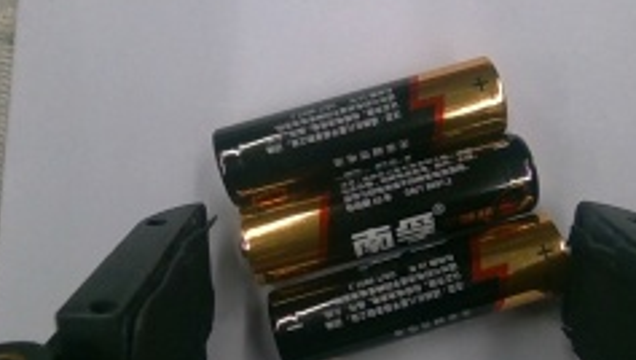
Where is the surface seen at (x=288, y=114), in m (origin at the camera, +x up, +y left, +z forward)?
(0.011, 0.005, 0.099)

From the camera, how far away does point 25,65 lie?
0.11 m

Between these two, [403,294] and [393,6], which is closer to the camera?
[403,294]

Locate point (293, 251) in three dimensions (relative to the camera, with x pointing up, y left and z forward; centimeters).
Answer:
(-1.1, 0.4, 9.3)

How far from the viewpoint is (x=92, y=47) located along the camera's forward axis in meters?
0.11

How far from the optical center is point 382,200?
0.09 meters

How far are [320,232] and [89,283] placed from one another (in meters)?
0.04

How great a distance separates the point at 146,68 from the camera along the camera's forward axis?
113 millimetres

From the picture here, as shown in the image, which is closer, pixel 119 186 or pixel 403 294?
pixel 403 294

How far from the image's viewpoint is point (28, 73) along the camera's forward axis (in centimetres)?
11.4

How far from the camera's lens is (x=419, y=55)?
0.362 feet

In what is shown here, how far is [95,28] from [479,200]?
79 mm

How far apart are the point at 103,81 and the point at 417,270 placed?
0.07m

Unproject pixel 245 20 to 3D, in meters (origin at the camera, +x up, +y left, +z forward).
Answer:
(0.030, 0.014, 0.113)

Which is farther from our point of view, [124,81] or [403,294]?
[124,81]

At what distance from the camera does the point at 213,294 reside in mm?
99

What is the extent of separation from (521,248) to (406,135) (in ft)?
0.08

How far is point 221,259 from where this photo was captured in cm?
10.7

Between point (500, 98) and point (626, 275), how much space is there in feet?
0.12

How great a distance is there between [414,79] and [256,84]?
0.101 feet

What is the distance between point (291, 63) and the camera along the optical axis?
112mm
